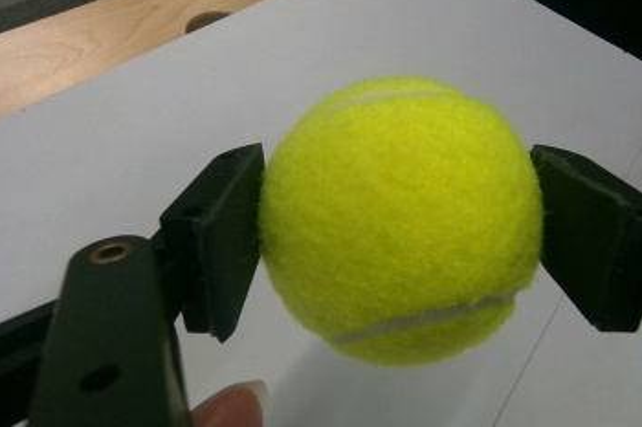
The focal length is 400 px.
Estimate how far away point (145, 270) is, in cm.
6.9
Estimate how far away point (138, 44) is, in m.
0.302
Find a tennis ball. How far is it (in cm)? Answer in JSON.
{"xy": [400, 211], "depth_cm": 8.0}
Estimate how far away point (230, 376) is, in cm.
16.9
